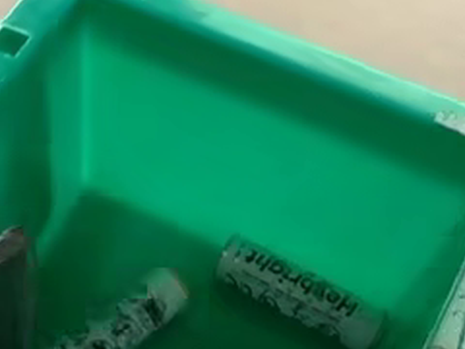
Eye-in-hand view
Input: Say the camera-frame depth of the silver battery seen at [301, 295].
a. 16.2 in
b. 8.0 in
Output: b
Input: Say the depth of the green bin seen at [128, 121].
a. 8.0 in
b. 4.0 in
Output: a
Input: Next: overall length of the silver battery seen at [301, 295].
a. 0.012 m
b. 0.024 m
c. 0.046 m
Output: c
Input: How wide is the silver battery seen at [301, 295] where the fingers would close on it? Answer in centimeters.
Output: 1.3 cm
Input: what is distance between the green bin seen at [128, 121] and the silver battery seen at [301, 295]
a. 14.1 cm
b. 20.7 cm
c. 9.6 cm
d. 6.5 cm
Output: d
